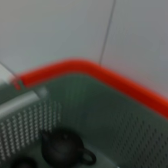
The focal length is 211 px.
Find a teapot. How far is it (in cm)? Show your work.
Position in the image: (63, 147)
Endpoints: (41, 150), (84, 145)
Span in the image = sqrt((84 - 41)^2 + (150 - 145)^2) = 43 px
Physical span: about 7.9 cm
Distance = focal length * physical span / span in the image = 211 * 7.9 / 43 = 38.8 cm
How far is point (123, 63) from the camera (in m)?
0.341
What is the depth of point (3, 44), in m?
0.606
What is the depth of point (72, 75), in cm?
36.2
